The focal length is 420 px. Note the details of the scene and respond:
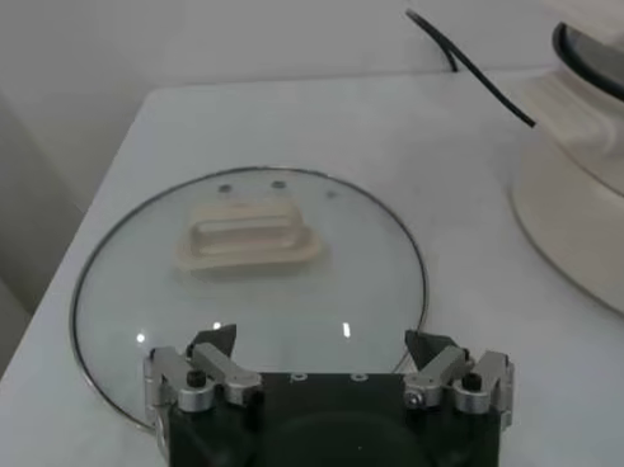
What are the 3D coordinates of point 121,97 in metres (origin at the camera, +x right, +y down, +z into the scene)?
(-0.283, -0.202, 0.609)

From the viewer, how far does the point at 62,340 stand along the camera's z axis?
0.305 meters

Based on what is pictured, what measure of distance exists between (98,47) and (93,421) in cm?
50.4

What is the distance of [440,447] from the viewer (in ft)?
0.418

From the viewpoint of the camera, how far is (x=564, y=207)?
0.324 meters

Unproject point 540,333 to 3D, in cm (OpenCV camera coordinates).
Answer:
(16.7, 7.3, 30.8)

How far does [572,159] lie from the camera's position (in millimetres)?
306

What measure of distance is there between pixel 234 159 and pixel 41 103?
355mm

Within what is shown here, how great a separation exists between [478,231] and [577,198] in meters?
0.090

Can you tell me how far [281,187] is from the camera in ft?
1.380

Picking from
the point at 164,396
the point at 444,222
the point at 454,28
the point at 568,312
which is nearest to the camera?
the point at 164,396

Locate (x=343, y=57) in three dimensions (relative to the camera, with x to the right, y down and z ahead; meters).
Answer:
(0.045, -0.254, 0.606)

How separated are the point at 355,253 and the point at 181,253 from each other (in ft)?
0.469

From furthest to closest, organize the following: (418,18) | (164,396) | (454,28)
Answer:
(454,28) > (418,18) > (164,396)

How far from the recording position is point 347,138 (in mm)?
501

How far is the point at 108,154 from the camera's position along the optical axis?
0.665 meters

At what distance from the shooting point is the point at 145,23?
54.8cm

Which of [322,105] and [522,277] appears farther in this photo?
[322,105]

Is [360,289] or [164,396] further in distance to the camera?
[360,289]

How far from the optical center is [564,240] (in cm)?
33.0

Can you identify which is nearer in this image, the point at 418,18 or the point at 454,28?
the point at 418,18

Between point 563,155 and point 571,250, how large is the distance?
0.240 ft

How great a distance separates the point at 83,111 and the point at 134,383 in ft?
1.631
